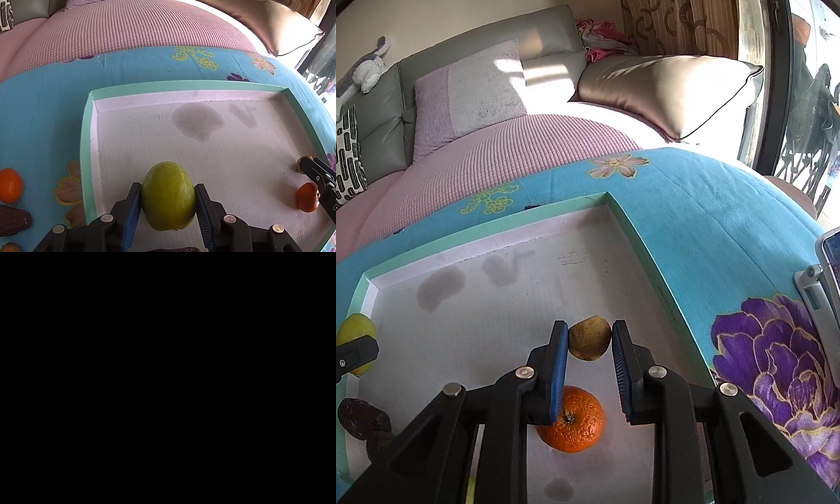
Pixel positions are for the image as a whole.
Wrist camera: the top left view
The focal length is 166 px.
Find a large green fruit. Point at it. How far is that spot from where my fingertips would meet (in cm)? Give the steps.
Where the fingertips would meet: pixel (165, 187), depth ≈ 13.1 cm
Large green fruit: pixel (168, 210), depth ≈ 9.7 cm
Forward = object depth - fingertip depth = 9.7 - 13.1 = -3.4 cm
Right of the fingertips ≈ 0.2 cm
Down from the fingertips ≈ 0.6 cm
Straight-line distance = √(forward² + right² + down²) = √((-3.4)² + 0.2² + 0.6²) = 3.5 cm
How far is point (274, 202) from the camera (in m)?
0.145
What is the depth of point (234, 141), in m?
0.174
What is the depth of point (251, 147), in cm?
17.5
